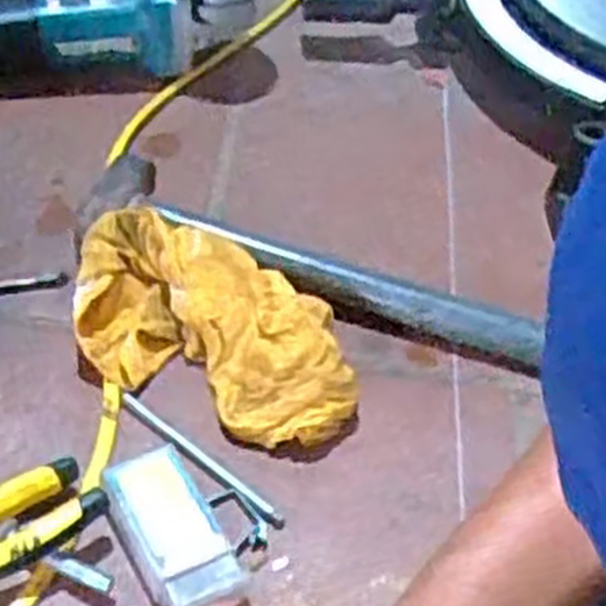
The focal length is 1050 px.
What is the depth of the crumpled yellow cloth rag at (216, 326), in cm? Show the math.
Edges: (77, 272), (358, 398)
Physical size ≈ 18.4 cm
Size in the image = √((358 - 77)² + (398 - 272)²) = 308 px
Depth = focal length · physical size / size in the image = 1050 · 18.4 / 308 = 62.7 cm
